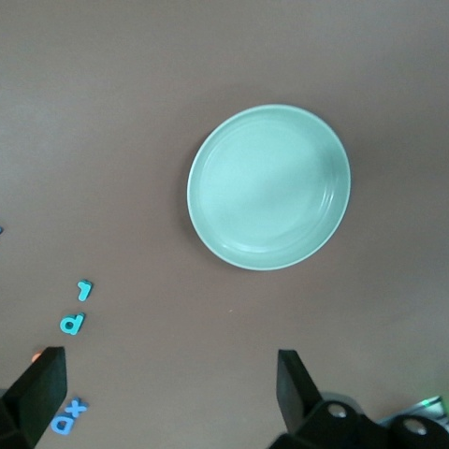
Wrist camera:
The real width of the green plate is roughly 7.7 inches.
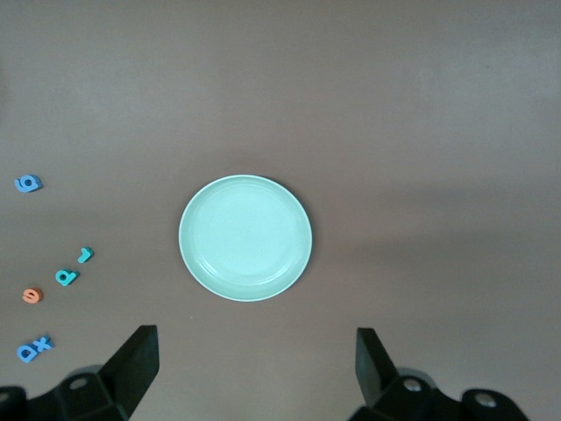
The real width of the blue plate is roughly 7.8 inches.
